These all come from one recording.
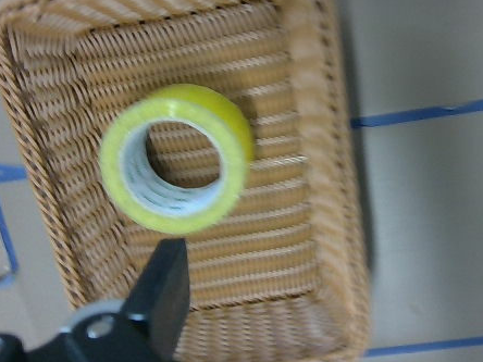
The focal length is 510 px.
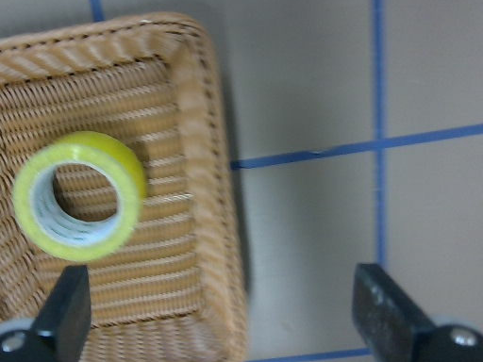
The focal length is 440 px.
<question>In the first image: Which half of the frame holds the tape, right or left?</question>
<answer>Left</answer>
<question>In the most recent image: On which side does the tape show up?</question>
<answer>Left</answer>
